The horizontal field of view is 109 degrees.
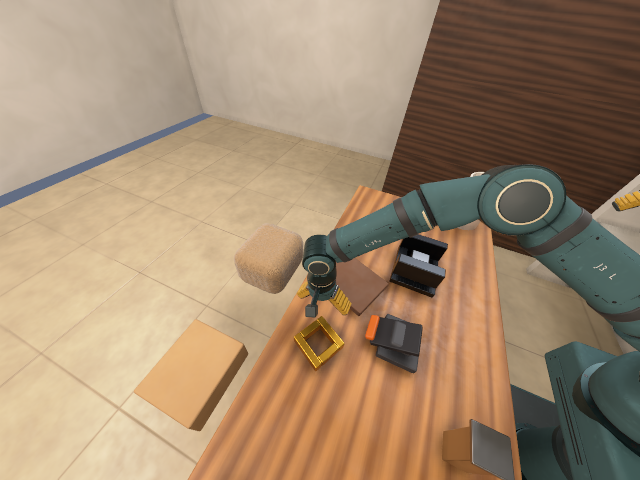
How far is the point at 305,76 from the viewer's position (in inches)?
109.20

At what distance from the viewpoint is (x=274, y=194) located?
2.368 meters

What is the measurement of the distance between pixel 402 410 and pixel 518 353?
1.402 metres

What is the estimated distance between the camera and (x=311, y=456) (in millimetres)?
462

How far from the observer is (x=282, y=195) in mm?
2365

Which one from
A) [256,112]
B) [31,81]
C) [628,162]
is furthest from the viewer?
[256,112]

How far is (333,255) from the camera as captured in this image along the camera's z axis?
45.3 centimetres

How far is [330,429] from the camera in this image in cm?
49.3

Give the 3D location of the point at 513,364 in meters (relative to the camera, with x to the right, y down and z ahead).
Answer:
(1.151, 0.741, 1.373)

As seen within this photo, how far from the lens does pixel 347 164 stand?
2885 mm

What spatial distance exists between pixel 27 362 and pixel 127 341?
1.519 feet

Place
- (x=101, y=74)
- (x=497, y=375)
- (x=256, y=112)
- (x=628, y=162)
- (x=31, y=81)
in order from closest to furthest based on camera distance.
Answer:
1. (x=497, y=375)
2. (x=628, y=162)
3. (x=31, y=81)
4. (x=101, y=74)
5. (x=256, y=112)

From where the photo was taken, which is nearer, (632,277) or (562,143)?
(632,277)

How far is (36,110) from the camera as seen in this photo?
212.7 centimetres

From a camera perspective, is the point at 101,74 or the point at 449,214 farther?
the point at 101,74

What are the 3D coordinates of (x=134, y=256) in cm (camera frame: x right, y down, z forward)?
(-139.4, 12.4, 173.5)

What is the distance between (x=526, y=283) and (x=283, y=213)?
2068 millimetres

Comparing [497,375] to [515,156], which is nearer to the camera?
[497,375]

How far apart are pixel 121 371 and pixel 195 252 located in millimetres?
833

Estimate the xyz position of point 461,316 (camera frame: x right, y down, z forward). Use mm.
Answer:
(424, 229, 692)

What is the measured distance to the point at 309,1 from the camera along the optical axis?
2.307 meters

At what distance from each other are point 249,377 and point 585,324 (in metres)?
2.253

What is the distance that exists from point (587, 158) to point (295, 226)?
6.621ft
